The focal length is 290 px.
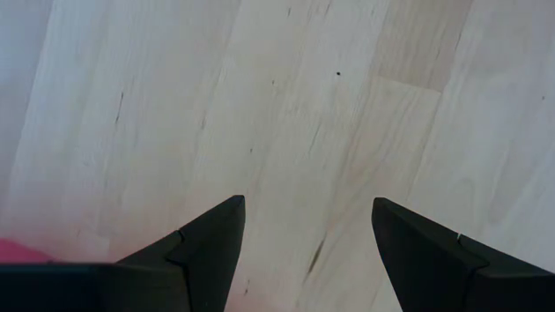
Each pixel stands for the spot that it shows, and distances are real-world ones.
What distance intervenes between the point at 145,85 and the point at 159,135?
3.7 cm

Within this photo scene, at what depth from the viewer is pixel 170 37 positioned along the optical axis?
0.657 feet

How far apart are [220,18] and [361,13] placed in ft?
0.307

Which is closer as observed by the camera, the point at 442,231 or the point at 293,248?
the point at 442,231

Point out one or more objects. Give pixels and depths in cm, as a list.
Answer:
- wooden table [287, 85]: 18.8 cm

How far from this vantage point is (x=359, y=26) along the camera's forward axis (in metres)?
0.181

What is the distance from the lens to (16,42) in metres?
0.220

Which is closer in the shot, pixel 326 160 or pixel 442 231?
pixel 442 231

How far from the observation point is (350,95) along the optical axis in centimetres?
18.2

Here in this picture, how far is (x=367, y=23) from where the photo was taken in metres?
0.180

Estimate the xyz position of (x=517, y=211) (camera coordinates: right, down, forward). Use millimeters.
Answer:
(145, 34, 168)

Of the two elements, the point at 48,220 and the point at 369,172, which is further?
the point at 48,220

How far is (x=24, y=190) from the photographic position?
219 millimetres

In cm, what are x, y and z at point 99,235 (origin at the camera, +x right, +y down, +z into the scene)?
(-13.1, 5.9, 21.0)

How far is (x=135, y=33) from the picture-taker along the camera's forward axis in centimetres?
20.5

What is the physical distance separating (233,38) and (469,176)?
0.577 ft

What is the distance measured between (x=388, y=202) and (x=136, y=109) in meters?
0.182

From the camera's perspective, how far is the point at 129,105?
20.6 centimetres
